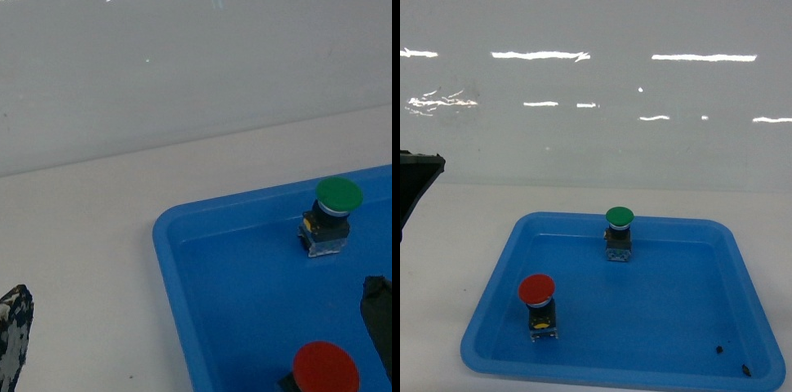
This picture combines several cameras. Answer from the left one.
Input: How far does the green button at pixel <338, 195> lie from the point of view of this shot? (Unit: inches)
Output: Roughly 13.6 inches.
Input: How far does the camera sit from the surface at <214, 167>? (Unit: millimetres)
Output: Roughly 487 millimetres.
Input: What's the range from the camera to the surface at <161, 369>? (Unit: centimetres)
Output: Roughly 31.3 centimetres.
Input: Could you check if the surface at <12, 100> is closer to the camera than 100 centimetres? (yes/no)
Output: Yes.
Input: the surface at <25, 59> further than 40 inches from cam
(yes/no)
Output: No.
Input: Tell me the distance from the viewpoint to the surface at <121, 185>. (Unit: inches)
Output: Roughly 18.2 inches.
